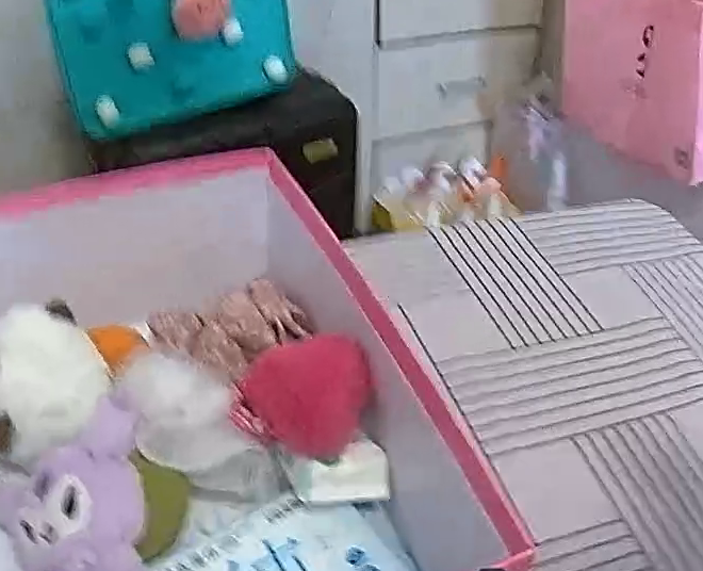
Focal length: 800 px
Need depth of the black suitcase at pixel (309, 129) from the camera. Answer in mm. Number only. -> 1044
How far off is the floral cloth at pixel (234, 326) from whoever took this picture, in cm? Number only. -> 41.0
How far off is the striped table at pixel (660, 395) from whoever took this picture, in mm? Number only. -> 469
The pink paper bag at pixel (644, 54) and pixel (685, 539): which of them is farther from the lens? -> pink paper bag at pixel (644, 54)
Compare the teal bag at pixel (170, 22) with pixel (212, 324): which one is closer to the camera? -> pixel (212, 324)
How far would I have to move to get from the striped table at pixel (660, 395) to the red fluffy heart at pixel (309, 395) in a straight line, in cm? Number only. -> 24.5
